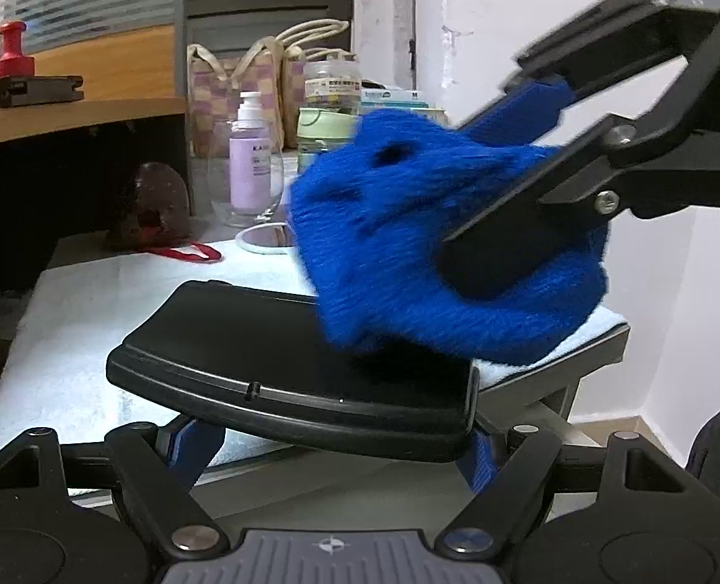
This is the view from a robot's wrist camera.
- What's the depth to the wooden desk located at (2, 131)? I need it in inches. A rough figure will do.
= 10
- From where the camera stands, is the purple bottle located at (251, 162) or the bunched blue knitted cloth located at (388, 251) closer?
= bunched blue knitted cloth
- Which has the larger distance to the camera, the surface at (566, 348) or the flat black case located at (282, 367)?
= surface at (566, 348)
- What's the range from the camera to the surface at (712, 231)? I need it in inches. A rough figure will do.
= 30
